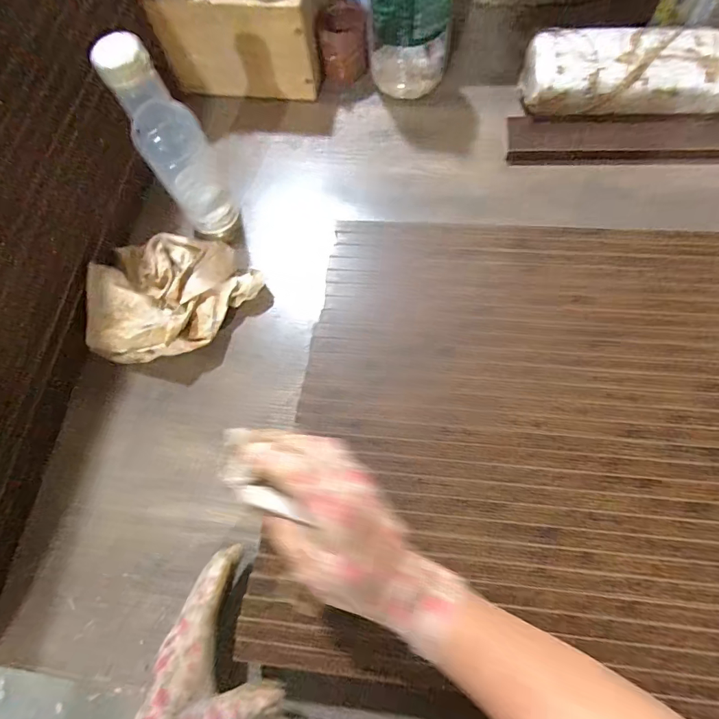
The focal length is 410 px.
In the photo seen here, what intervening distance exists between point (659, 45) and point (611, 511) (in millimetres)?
559

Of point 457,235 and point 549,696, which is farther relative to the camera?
point 457,235

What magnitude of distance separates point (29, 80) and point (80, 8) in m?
0.121

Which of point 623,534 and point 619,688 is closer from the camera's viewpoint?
point 619,688

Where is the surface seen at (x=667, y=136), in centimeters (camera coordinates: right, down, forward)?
(39.0, -28.2, 52.3)

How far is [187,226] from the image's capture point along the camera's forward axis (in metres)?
0.536

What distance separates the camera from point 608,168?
52.2 cm

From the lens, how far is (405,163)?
54.6 cm

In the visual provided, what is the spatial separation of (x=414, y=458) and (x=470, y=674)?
15.9 cm

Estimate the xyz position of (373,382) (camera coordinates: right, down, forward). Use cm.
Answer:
(1.4, 2.2, 40.2)

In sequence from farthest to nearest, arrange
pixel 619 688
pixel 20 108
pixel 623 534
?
pixel 20 108 > pixel 623 534 > pixel 619 688

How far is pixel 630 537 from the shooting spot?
13.23 inches

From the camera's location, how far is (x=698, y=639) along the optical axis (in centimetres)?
31.2

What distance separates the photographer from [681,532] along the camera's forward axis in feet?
1.081

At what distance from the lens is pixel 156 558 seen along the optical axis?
0.421m

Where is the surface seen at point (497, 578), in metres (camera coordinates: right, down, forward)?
(0.112, 0.177, 0.334)

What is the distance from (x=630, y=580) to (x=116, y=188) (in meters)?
0.669

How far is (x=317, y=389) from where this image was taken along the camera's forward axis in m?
0.393

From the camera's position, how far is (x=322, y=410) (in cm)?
38.3

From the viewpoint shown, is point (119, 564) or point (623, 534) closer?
point (623, 534)

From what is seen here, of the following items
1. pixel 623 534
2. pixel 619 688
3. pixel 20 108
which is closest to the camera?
pixel 619 688

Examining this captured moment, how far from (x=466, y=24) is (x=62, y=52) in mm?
554

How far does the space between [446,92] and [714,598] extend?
632 millimetres
